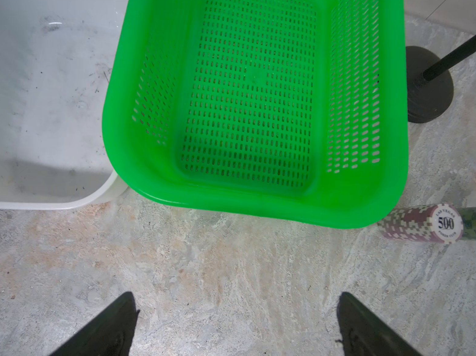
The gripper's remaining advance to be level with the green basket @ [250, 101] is 23.7 cm.
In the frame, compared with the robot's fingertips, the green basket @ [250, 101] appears higher.
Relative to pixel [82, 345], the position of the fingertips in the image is higher.
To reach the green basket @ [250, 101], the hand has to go right.
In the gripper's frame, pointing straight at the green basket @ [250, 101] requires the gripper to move up.
